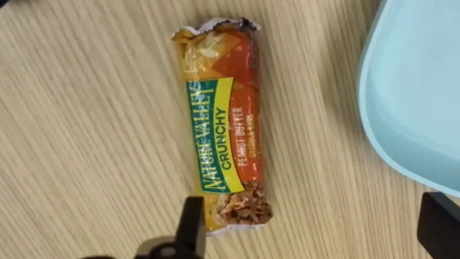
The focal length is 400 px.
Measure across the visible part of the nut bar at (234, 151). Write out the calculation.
True size ≈ 12.0 cm
Endpoints: (213, 18), (247, 227)
Size in pixels = sqrt((247 - 213)^2 + (227 - 18)^2) = 212 px
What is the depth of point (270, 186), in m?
0.258
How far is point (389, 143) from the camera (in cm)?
23.0
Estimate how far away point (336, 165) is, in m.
0.254
